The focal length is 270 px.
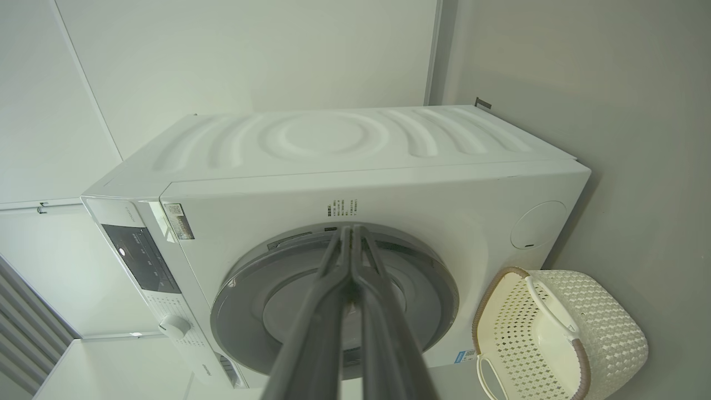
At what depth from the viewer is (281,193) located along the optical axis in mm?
321
